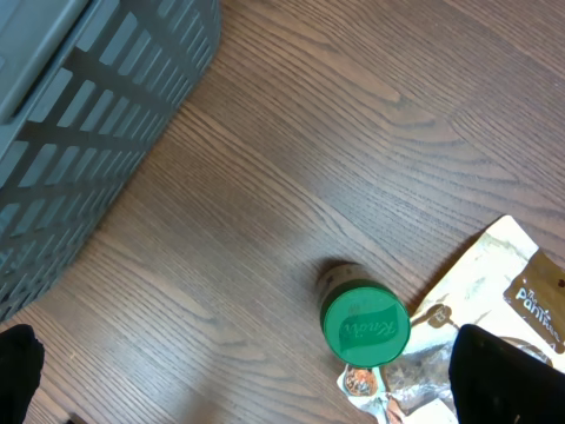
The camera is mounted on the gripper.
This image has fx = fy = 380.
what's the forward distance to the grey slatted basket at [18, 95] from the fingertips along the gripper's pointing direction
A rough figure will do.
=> 0.07 metres.
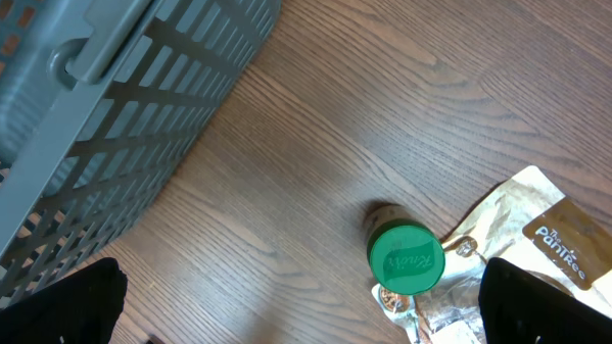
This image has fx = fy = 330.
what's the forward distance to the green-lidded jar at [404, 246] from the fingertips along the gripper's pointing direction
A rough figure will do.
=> 0.16 metres.
